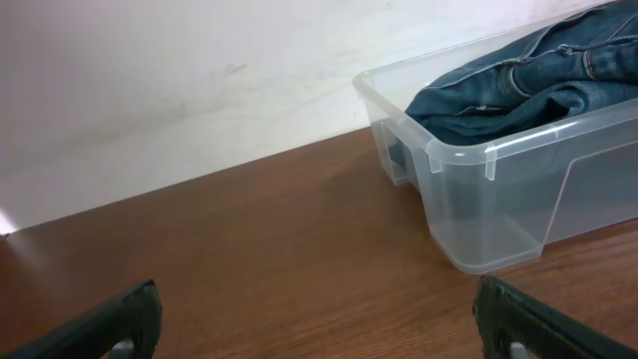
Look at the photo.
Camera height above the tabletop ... 246 millimeters
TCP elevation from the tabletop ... 172 millimeters
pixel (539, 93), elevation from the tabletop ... 145 millimeters
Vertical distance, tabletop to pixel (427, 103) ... 118 millimeters
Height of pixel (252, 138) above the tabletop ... 42 millimeters
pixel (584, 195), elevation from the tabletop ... 58 millimeters
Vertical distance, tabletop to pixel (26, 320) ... 0 millimeters
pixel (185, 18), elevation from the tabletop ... 261 millimeters
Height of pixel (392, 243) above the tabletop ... 0 millimeters
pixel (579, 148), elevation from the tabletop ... 111 millimeters
